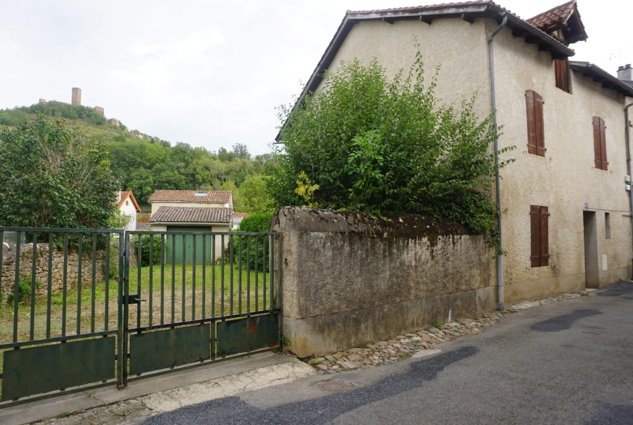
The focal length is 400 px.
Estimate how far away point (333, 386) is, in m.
4.445
